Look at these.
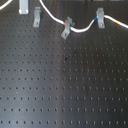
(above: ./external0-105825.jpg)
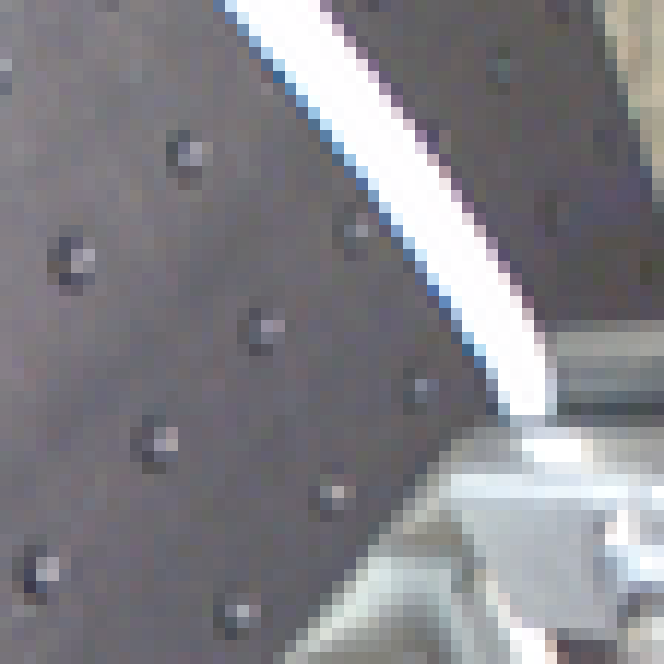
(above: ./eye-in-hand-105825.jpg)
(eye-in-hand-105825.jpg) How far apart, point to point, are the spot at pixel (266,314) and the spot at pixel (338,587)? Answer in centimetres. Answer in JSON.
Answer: {"value_cm": 3.7}
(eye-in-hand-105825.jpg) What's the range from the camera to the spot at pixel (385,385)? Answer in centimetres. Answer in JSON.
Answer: {"value_cm": 22.3}
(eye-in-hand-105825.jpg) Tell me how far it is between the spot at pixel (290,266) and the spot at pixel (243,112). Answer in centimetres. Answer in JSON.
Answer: {"value_cm": 2.1}
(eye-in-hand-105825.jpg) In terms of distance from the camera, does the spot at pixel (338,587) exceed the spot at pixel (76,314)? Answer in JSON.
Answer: {"value": true}
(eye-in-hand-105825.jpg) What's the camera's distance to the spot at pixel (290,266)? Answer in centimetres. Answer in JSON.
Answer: {"value_cm": 21.1}
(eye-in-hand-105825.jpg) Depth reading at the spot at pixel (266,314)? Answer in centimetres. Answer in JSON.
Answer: {"value_cm": 20.8}
